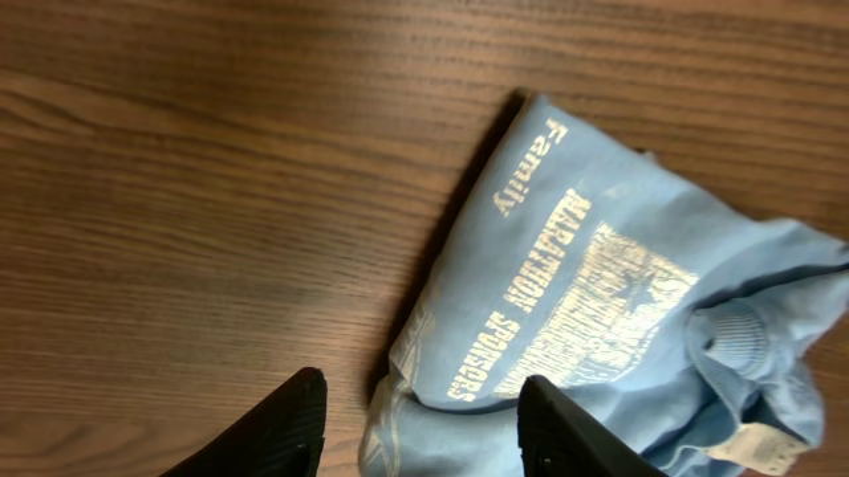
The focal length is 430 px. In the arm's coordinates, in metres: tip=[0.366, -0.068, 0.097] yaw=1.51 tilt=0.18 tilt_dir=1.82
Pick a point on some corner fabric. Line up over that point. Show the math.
Corner fabric: at (612, 286)
Where the gripper would land: (385, 223)
Gap right in the picture ≈ 0.087 m
Gap up in the picture ≈ -0.017 m
Picture right, in the arm's axes = (cos(yaw), sin(yaw)) = (cos(1.51), sin(1.51)) = (0.061, 0.998)
Picture up, in the arm's axes = (-sin(yaw), cos(yaw)) = (-0.998, 0.061)
Move = gap right × picture right + gap up × picture up = 0.087 × (0.061, 0.998) + (-0.017) × (-0.998, 0.061) = (0.022, 0.086) m
Goal = tip + move = (0.366, -0.068) + (0.022, 0.086) = (0.388, 0.018) m
Length of the move = √(0.022² + 0.086²) = 0.089 m
Lined up already (within 0.02 m)? 0.089 ≥ 0.02, so no
